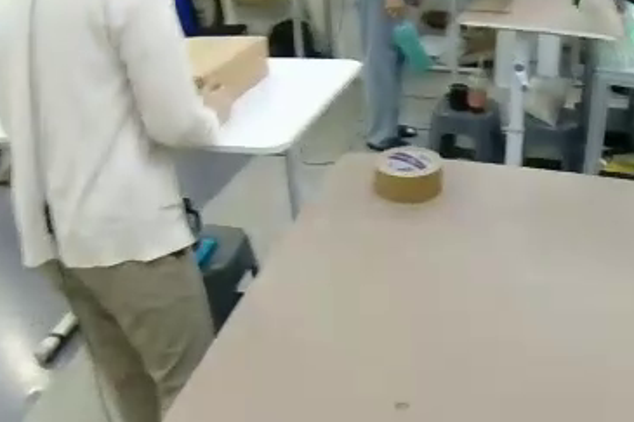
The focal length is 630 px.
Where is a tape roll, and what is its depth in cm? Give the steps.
Pixel: (407, 174)
Opposite edges: (374, 174), (442, 174)
Size in pixels = 442 - 374 = 68 px
Real size: about 10.7 cm
Depth = focal length * real size / size in pixels = 630 * 10.7 / 68 = 99.1 cm
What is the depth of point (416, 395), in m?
0.663
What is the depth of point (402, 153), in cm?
102.9
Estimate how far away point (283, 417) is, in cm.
63.4
